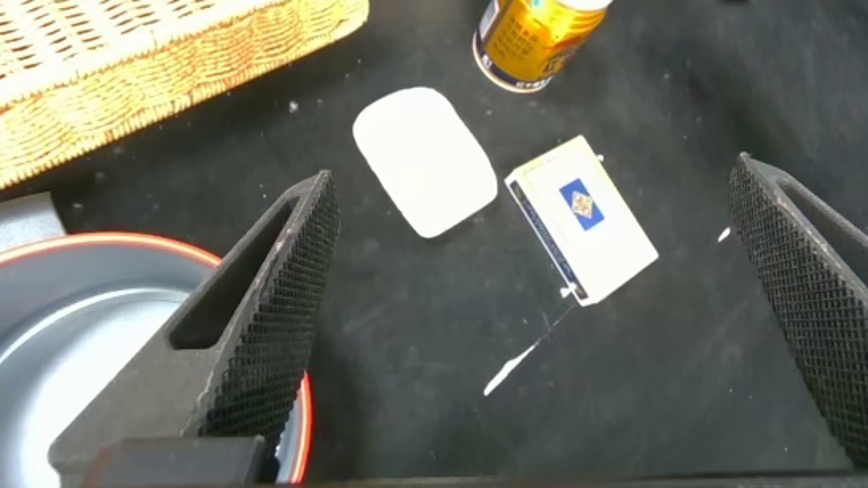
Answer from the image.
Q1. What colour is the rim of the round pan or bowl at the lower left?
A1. Orange-red

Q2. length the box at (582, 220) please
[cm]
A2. approx. 9.4 centimetres

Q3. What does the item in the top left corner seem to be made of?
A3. It seems to be made of woven wicker or a similar material.

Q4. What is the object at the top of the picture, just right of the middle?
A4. It is a drink can, only partly in view.

